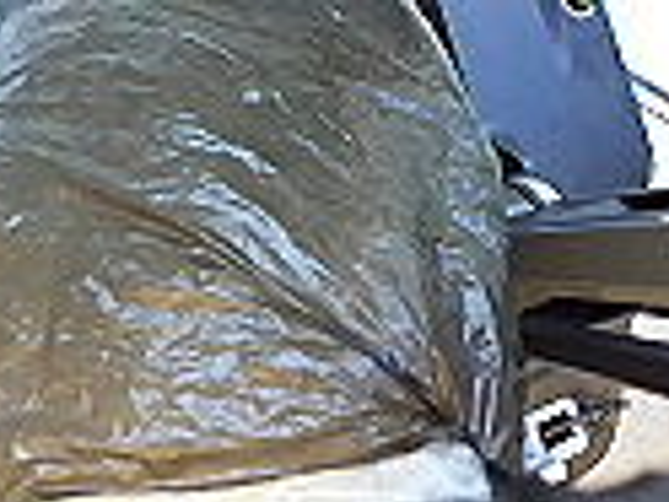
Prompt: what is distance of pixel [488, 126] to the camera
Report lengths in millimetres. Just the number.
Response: 502

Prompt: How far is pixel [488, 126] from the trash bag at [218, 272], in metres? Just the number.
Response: 0.444

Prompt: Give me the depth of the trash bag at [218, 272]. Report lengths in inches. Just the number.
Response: 4.9

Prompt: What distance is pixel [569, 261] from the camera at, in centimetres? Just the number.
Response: 19.9

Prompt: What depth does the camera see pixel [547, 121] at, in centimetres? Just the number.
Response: 52.6

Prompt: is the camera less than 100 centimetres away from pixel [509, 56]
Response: Yes

